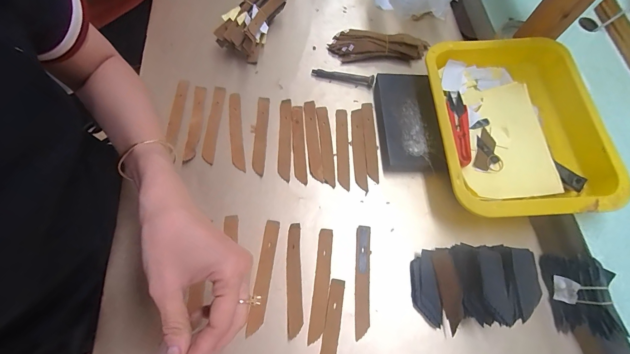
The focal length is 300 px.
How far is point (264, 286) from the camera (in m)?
0.350
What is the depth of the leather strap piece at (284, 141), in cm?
42.5
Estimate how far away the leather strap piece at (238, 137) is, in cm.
43.0
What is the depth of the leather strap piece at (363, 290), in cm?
35.5
